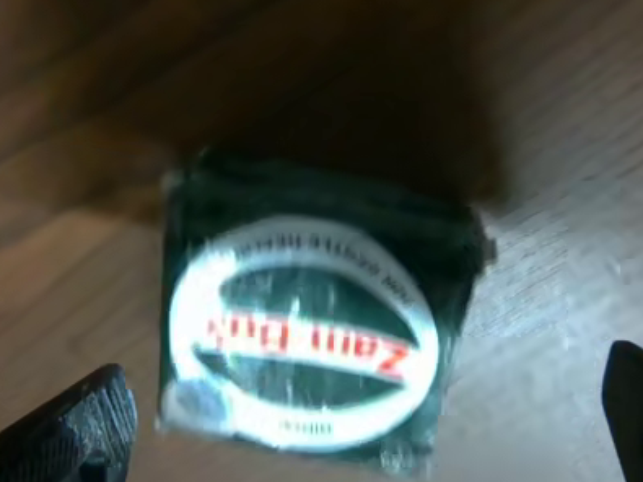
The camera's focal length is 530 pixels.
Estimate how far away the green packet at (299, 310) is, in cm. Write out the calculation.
Real size ≈ 6.0 cm
Opposite edges: (164, 284), (456, 340)
Apparent size = √((456 − 164)² + (340 − 284)²) = 297 px
Distance = focal length × real size / apparent size = 530 × 6.0 / 297 = 10.7 cm
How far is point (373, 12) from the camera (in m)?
0.111
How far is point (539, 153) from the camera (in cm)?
11.8
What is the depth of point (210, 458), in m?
0.152
